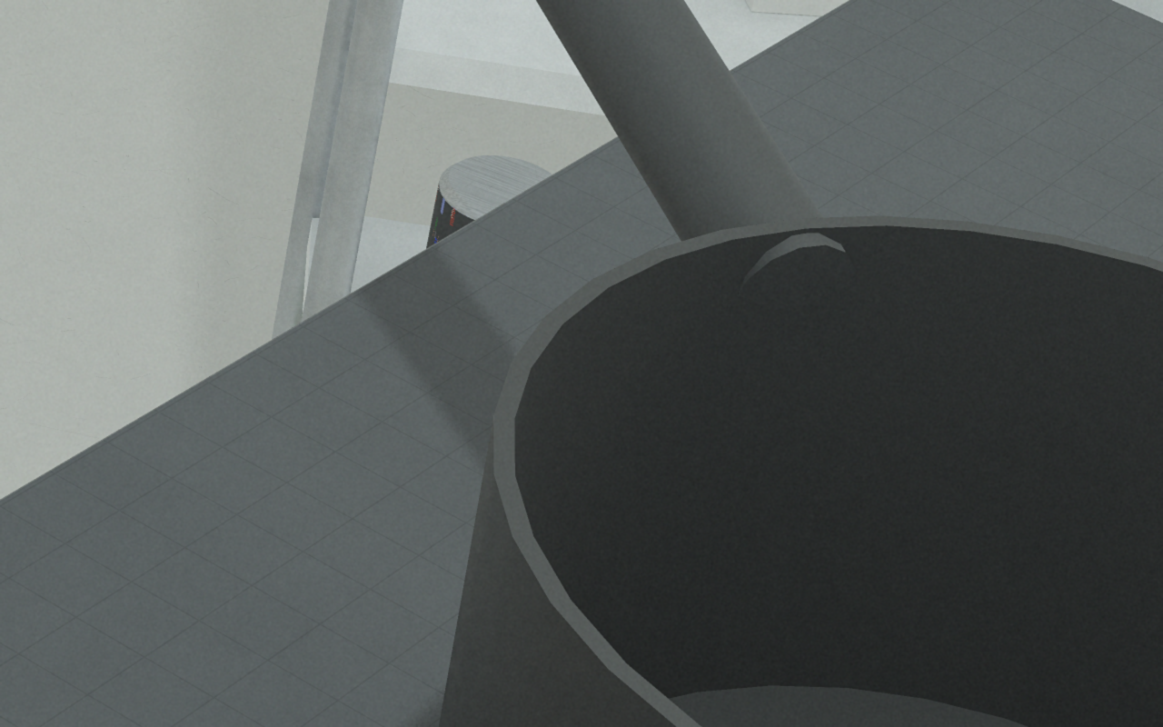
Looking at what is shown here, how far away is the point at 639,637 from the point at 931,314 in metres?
0.072

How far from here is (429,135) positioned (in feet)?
8.824

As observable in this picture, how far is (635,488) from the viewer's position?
2.001 ft

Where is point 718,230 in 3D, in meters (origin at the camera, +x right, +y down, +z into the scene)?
(0.022, -0.021, 0.606)

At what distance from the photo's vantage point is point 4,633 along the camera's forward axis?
2.073ft

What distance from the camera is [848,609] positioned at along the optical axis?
0.647 m

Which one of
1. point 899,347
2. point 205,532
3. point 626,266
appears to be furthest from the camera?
point 205,532

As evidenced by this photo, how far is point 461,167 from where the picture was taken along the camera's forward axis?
186.9 centimetres

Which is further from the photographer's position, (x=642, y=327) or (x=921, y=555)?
(x=921, y=555)

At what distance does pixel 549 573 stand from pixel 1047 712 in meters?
0.171

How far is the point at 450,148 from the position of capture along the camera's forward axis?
2.680m

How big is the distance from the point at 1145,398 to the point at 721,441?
7.0cm

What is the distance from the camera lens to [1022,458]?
24.90 inches

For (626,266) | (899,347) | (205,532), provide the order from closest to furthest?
(626,266) → (899,347) → (205,532)

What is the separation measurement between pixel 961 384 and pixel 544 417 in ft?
0.285

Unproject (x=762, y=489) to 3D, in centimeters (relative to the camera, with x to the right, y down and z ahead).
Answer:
(3.0, 2.1, 62.8)

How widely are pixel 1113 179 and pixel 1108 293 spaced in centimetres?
23.2

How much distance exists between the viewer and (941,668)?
0.655 m

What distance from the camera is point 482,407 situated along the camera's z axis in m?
0.717

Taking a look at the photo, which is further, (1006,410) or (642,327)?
(1006,410)

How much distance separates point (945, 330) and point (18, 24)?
2.156m

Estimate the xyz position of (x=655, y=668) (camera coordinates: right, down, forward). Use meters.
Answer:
(0.012, 0.051, 0.638)
